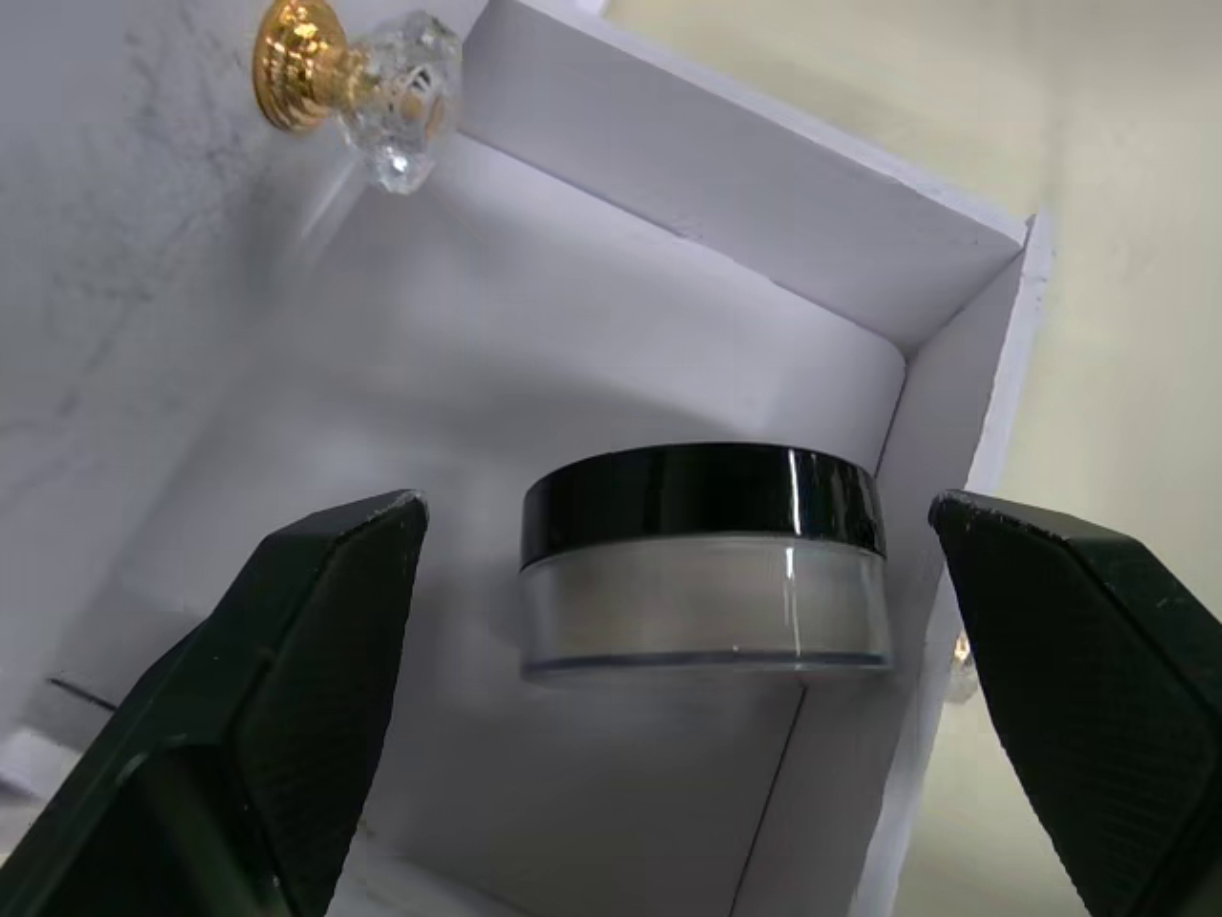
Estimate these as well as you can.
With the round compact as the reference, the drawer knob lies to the left in the picture.
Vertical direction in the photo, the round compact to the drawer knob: up.
